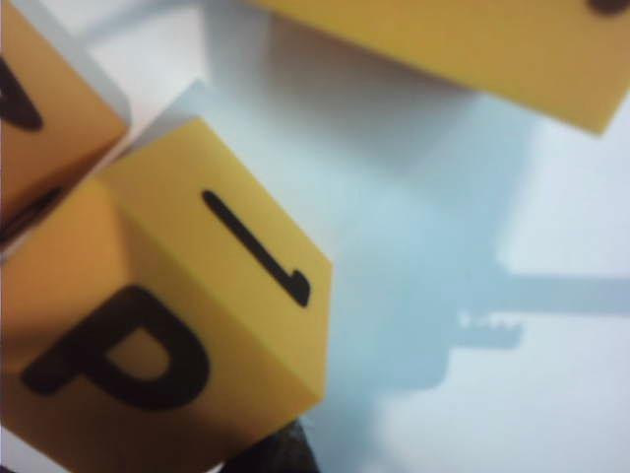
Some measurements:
Query: Check whether the distance from the camera to the spot at (390, 355) is below 24 cm.
Result: Yep.
Query: Check whether the distance from the camera to the spot at (390, 312) is below 20 cm.
Result: Yep.
Query: Check whether the distance from the camera to the spot at (421, 247) is below 6.4 cm.
Result: Nope.
